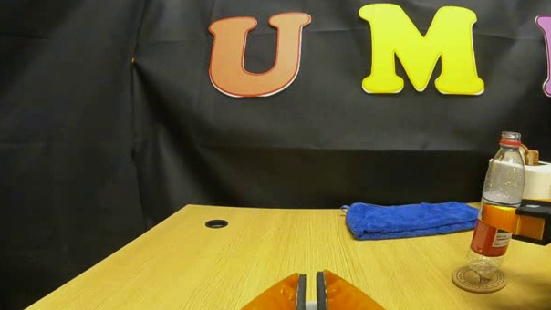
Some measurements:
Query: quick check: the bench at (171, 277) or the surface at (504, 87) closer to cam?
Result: the bench at (171, 277)
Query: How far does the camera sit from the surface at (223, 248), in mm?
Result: approx. 517 millimeters
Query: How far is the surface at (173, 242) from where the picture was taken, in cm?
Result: approx. 54.2 centimeters
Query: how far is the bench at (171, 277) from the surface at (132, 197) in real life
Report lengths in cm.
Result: approx. 56.5 centimeters
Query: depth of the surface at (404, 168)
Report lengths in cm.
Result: approx. 71.2 centimeters
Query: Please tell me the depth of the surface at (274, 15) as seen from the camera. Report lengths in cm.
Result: approx. 79.8 centimeters
